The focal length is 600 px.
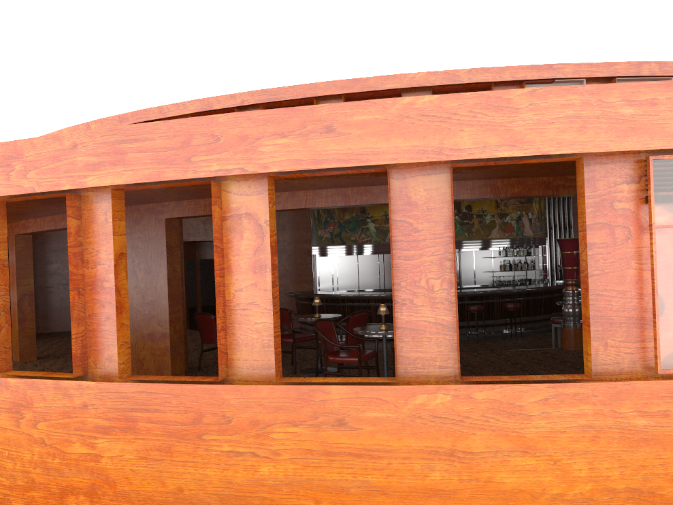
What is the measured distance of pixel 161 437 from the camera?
436cm

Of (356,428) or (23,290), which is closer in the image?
(356,428)

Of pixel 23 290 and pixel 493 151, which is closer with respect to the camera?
pixel 493 151

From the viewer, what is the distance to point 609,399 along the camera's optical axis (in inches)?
151

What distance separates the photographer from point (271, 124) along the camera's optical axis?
4.15 meters

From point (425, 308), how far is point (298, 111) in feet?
5.28

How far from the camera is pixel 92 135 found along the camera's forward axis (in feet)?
14.9

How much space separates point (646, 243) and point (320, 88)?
4.09 m

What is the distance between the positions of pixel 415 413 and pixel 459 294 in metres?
9.15

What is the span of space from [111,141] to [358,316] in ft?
12.6

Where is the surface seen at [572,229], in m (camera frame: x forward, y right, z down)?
(15.78, 6.16, -0.59)

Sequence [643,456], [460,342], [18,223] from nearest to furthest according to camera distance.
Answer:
[643,456] → [18,223] → [460,342]

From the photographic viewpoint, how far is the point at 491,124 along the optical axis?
12.8ft

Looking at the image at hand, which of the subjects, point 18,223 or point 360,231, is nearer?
point 18,223

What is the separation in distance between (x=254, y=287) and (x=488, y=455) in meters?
1.97

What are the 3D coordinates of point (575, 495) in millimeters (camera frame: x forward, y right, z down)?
(3842, 1525, 1549)

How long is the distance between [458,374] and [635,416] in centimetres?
112

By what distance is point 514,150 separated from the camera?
390 centimetres

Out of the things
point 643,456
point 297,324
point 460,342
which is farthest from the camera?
point 297,324

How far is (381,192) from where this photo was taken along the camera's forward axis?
669cm

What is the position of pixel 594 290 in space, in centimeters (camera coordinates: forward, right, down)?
(406, 173, 26)

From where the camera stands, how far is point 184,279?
835 cm

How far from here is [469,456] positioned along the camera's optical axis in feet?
12.9
